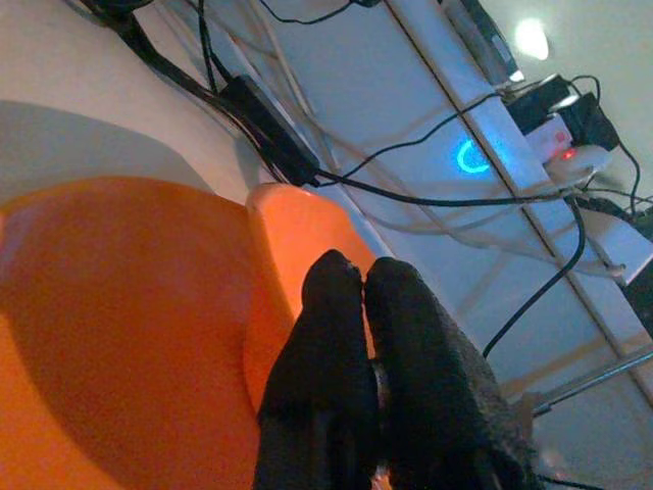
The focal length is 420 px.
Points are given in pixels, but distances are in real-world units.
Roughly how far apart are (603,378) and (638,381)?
8.0cm

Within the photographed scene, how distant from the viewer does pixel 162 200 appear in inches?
8.29

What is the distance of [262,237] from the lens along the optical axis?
13.3 centimetres

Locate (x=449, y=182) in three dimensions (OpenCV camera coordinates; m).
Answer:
(0.137, -0.076, 0.481)

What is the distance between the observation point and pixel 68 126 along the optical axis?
21.2cm

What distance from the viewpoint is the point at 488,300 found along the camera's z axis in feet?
1.733

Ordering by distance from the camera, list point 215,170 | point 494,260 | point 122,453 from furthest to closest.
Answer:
point 494,260 > point 215,170 > point 122,453

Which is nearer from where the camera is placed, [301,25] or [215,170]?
[215,170]

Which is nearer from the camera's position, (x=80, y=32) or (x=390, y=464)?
(x=390, y=464)

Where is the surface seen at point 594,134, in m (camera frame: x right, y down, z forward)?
(0.326, -0.141, 0.510)

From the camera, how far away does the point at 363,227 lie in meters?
0.521

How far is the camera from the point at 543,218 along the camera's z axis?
18.97 inches

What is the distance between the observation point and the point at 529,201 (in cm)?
44.8

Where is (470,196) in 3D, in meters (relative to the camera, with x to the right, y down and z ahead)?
(0.163, -0.060, 0.484)

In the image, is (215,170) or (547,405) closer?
(215,170)

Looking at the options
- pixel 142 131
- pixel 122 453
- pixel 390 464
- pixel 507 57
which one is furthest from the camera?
pixel 507 57

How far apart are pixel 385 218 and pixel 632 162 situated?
33.6cm

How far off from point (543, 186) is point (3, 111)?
1.570 ft

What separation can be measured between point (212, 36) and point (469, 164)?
0.322 m

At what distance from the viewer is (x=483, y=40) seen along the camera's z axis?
1.336 ft

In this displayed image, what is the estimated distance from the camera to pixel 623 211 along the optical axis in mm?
515

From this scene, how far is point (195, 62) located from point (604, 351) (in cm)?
58.9

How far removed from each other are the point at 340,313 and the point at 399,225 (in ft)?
1.505
